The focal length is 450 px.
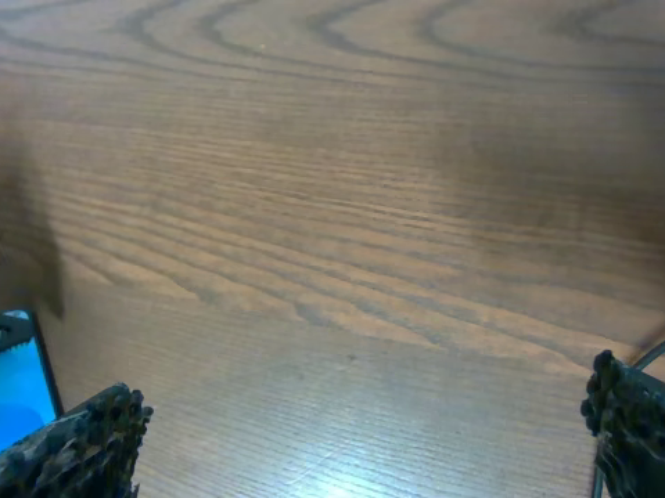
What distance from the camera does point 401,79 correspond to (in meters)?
0.35

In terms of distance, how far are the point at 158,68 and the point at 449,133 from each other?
28.0 centimetres

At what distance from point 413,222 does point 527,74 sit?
137mm

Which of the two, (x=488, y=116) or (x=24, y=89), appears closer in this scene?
(x=488, y=116)

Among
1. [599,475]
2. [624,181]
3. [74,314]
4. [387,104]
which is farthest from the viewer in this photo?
[74,314]

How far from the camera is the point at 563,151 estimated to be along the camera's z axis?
11.77 inches

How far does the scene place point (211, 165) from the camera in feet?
1.24

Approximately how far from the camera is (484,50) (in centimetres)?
33.4

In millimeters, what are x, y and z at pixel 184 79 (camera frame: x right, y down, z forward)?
(-133, -154, 410)

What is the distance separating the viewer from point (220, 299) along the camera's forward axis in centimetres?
34.3

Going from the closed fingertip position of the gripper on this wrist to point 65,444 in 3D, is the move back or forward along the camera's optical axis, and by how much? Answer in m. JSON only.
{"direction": "back", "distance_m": 0.019}

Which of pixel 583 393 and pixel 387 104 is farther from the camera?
pixel 387 104

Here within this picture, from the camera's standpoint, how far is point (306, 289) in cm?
32.6

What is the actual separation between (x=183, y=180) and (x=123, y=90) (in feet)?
0.41

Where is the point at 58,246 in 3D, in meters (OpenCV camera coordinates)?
(-0.241, -0.002, 0.402)

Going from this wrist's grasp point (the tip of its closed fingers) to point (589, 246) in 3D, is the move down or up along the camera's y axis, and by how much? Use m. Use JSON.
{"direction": "up", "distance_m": 0.036}

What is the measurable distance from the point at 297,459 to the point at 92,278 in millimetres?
229

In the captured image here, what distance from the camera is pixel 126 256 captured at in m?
0.38

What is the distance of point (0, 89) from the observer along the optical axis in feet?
1.57

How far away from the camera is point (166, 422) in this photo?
331mm

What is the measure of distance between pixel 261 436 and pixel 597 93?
33.1 cm

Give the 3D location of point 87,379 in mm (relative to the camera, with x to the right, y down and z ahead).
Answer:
(-192, 103, 359)

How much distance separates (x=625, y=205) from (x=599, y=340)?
89mm

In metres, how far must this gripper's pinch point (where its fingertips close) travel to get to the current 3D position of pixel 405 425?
0.21

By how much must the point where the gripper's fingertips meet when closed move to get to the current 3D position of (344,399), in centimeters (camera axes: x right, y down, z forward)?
(0.5, 6.5, 20.4)

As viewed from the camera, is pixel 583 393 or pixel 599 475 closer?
pixel 599 475

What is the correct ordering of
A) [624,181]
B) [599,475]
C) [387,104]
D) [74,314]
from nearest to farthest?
[599,475]
[624,181]
[387,104]
[74,314]
